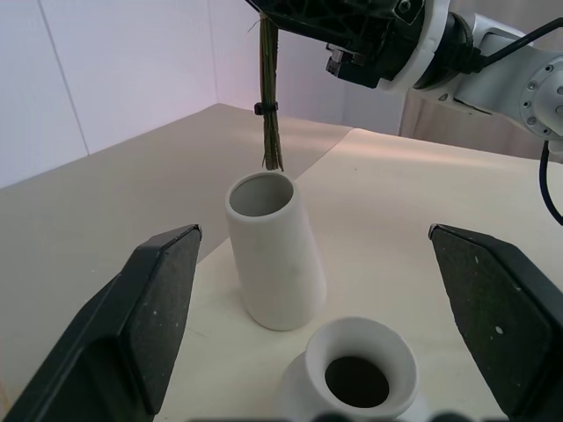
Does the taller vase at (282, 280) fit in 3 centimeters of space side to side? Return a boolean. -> False
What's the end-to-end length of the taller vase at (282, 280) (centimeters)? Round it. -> 14 centimeters.
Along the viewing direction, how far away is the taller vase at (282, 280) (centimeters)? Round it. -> 28 centimeters.
